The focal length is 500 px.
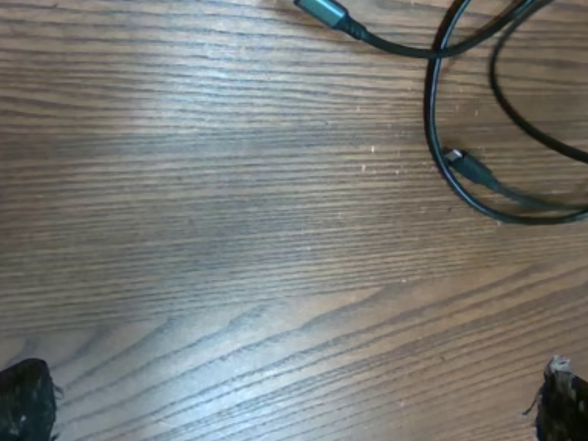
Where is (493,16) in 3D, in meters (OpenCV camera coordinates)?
(0.107, -0.109, 0.261)

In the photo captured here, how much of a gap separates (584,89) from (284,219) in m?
0.197

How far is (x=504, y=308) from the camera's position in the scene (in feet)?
1.036

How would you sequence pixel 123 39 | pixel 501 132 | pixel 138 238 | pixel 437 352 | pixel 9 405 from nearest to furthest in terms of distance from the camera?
pixel 9 405
pixel 123 39
pixel 138 238
pixel 501 132
pixel 437 352

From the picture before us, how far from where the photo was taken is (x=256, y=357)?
0.273 meters

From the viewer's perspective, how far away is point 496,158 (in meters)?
0.285

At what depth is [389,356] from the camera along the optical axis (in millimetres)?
299

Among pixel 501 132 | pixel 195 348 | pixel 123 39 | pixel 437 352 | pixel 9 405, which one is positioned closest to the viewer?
pixel 9 405

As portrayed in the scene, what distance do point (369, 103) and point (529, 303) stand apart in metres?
0.175

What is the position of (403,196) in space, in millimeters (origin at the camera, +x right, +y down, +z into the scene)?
(60, -13, 273)

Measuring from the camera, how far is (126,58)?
21.6 cm

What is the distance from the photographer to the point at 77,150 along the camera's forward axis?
0.722 feet

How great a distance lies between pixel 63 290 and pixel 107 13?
4.96 inches

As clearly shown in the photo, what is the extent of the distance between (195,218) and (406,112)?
12.2cm

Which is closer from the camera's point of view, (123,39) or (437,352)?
(123,39)

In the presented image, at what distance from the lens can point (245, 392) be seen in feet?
0.907

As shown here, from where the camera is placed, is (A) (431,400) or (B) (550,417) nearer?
(B) (550,417)

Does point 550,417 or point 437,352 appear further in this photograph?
point 437,352

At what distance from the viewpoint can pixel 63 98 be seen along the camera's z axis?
8.40 inches

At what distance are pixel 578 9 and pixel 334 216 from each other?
18.3cm

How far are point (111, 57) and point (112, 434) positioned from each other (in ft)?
0.615

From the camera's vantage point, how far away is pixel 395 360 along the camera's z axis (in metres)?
0.301

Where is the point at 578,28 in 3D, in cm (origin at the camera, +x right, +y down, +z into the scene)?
(16.3, -11.0, 27.8)
